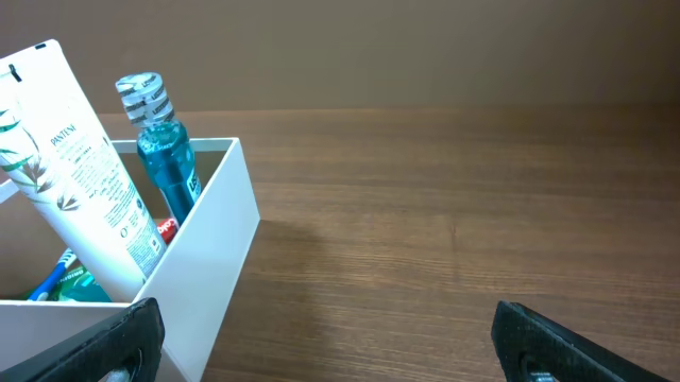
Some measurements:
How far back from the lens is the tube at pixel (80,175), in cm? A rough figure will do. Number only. 19
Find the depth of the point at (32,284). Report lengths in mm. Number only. 307
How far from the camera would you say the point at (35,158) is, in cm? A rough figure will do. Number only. 17
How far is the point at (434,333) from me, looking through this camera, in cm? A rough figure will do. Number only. 26
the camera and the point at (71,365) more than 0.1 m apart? no
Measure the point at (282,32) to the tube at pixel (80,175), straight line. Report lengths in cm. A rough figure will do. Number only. 44
